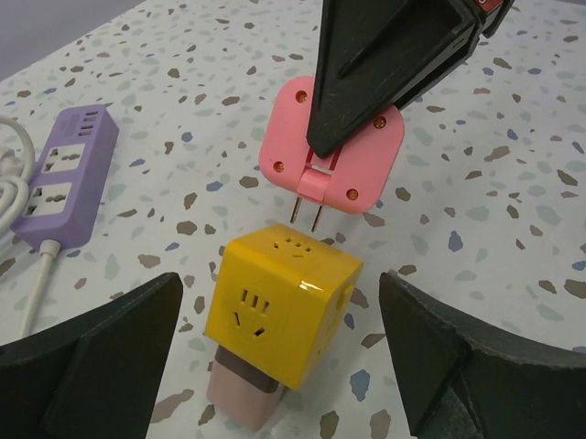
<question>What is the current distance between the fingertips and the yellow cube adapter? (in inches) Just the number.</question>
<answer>0.7</answer>
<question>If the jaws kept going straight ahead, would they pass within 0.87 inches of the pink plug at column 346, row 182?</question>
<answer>Nope.</answer>
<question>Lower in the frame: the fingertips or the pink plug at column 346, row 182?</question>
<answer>The fingertips.</answer>
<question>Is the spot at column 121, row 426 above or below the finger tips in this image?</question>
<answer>Below.</answer>
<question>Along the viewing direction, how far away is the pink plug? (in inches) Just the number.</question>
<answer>6.7</answer>
